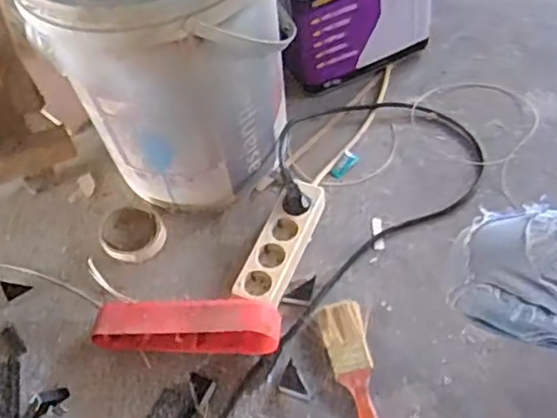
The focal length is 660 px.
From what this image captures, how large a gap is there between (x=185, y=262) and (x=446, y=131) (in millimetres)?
430

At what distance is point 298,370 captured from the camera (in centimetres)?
79.0

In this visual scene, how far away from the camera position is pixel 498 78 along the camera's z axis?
3.385 feet

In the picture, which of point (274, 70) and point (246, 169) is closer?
point (274, 70)

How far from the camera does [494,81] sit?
1.03m

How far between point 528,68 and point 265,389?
64.6cm

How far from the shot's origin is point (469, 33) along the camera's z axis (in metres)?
1.09

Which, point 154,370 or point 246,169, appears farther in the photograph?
point 246,169

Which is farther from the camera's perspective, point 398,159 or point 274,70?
point 398,159

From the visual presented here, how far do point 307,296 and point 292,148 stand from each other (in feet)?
0.81

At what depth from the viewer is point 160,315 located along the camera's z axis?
31.49 inches

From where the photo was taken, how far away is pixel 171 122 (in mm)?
798

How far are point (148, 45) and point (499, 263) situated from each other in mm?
416

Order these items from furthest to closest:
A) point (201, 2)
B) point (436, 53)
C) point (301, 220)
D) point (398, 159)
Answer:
point (436, 53) > point (398, 159) > point (301, 220) > point (201, 2)

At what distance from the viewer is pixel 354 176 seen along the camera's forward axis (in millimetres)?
965

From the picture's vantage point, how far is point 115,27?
2.199 ft

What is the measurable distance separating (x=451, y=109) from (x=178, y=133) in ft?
1.43

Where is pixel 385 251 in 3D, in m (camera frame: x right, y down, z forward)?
(0.143, 0.056, 0.872)

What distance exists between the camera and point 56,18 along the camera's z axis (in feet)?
2.24

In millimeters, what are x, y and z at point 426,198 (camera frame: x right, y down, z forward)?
(207, -14, 922)

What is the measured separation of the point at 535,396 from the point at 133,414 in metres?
0.47

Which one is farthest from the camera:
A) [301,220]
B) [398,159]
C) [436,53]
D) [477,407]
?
[436,53]

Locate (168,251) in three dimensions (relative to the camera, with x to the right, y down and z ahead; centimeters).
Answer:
(-15.3, 6.0, 91.6)
